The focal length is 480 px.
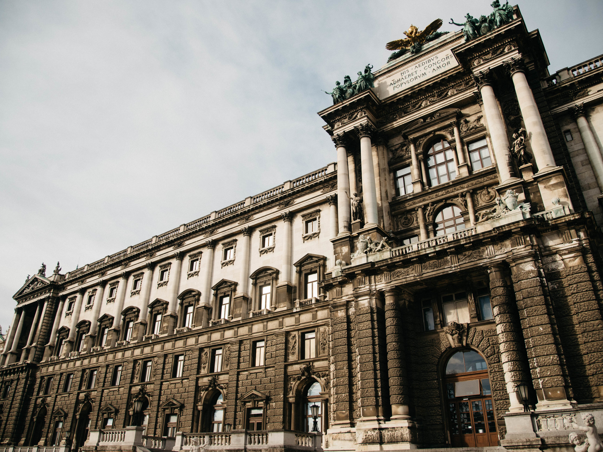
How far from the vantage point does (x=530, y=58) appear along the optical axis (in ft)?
94.6

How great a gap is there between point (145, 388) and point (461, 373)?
91.1 feet

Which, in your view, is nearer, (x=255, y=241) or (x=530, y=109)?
(x=530, y=109)

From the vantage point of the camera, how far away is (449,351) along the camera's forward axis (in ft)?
79.8

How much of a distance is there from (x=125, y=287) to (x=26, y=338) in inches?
822

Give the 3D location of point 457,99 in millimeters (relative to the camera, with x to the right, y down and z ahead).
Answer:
(9889, -8041, 30594)

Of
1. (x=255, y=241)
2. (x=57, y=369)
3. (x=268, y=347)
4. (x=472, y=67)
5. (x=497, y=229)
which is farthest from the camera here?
(x=57, y=369)

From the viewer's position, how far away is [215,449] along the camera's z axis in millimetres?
23517

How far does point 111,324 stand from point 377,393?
35.0 meters

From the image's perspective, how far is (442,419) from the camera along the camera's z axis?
23099 millimetres

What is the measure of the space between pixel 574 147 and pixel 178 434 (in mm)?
27066

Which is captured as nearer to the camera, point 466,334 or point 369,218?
point 466,334

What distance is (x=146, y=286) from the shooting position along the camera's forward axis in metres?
47.3

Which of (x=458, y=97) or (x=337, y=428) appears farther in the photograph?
(x=458, y=97)

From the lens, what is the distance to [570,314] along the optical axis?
20.5 meters

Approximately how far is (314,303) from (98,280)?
31.4 m

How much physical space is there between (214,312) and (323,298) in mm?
11314

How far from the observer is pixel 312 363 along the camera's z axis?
3139cm

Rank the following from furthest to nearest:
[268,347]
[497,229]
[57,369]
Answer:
[57,369] → [268,347] → [497,229]

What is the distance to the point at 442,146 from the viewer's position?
3101cm

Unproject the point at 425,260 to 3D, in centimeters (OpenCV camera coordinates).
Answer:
(634, 175, 2465)

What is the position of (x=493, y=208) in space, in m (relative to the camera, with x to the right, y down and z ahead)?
(9.96, -0.88, 25.03)

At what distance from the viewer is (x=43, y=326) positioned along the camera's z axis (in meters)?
56.3
